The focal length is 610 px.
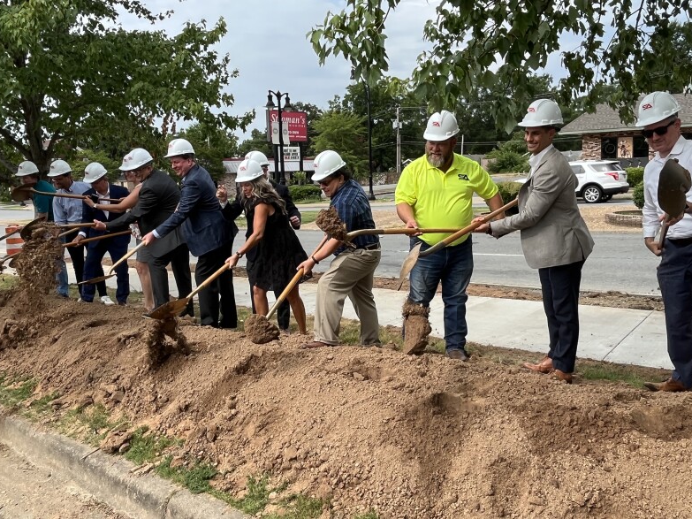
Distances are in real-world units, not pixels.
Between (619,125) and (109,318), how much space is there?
3091 centimetres

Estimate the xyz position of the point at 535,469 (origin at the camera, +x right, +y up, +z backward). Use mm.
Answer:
(802, -888, -2618)

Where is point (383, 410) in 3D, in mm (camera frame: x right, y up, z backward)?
(188, -767, -3122)

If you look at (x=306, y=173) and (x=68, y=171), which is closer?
(x=68, y=171)

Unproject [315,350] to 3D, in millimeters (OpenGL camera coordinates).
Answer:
(-206, -623, -4200)

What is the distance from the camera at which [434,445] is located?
2889mm

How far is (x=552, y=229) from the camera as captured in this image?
4147mm

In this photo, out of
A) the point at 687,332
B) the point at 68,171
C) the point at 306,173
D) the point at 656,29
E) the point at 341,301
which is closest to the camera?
the point at 687,332

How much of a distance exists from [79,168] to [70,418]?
3147 cm

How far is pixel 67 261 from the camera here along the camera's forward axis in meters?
14.2

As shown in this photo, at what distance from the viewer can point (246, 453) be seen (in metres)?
3.24

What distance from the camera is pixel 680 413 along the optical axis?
2893mm

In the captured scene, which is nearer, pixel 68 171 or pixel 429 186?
pixel 429 186

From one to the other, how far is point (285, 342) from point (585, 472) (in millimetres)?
2583

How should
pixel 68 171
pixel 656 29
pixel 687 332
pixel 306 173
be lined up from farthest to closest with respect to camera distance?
pixel 306 173
pixel 68 171
pixel 656 29
pixel 687 332

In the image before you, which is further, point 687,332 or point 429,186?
point 429,186

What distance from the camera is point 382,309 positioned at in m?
7.55

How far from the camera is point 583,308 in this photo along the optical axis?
7109 mm

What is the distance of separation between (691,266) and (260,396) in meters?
2.67

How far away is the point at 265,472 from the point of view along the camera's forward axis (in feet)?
10.1

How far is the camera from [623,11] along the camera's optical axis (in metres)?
5.57

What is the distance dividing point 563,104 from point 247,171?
10.3ft

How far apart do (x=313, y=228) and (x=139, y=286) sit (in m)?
11.6
